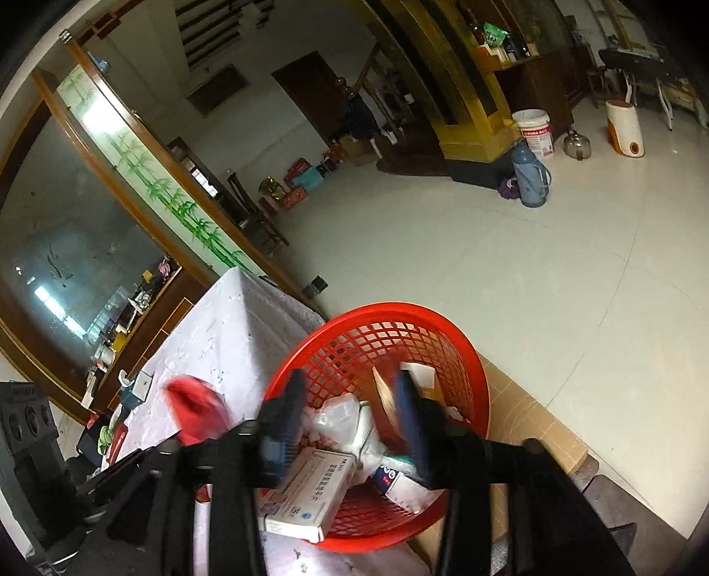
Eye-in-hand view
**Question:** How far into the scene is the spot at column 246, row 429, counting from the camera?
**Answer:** about 0.08 m

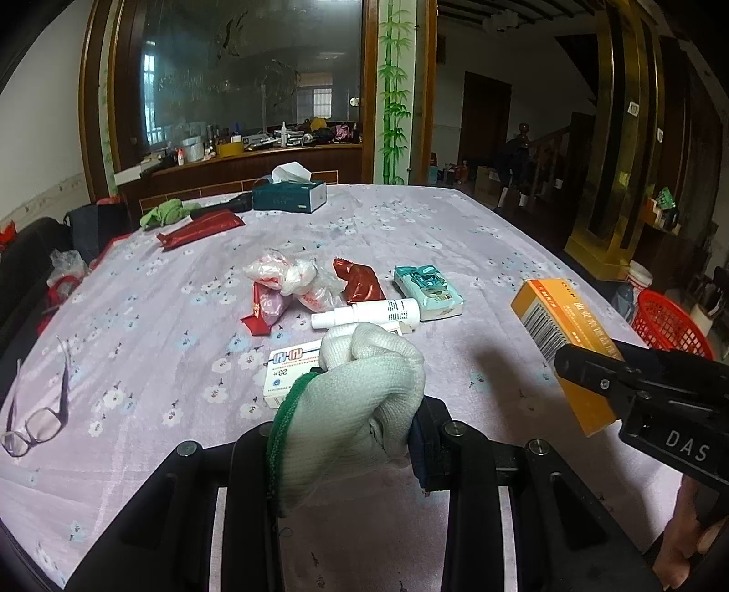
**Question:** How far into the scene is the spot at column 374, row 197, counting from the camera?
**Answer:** about 0.66 m

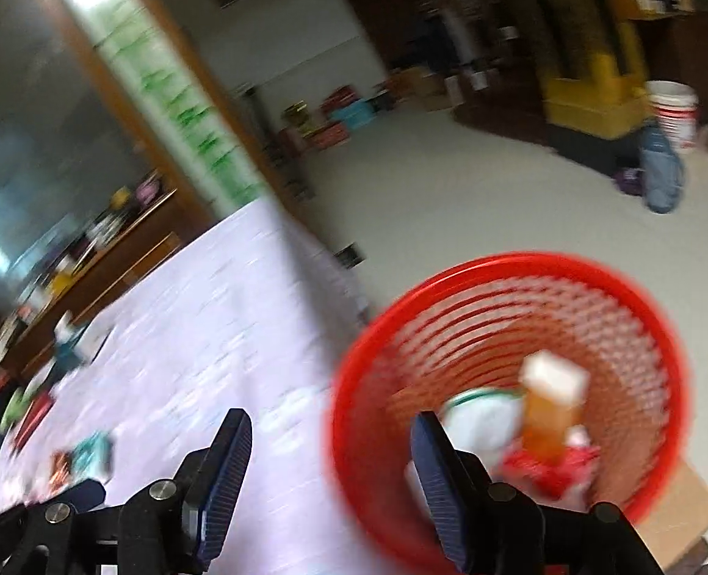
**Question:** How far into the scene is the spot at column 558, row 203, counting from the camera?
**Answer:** about 1.55 m

